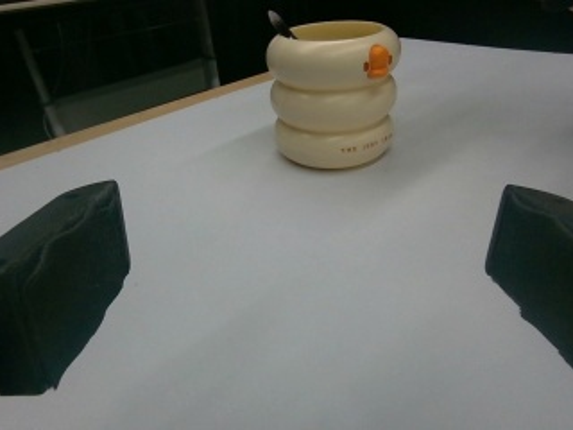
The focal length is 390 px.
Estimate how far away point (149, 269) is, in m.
0.237
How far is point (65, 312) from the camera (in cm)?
7.1
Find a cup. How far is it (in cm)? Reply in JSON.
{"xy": [330, 67], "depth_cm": 26.9}
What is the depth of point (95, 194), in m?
0.083
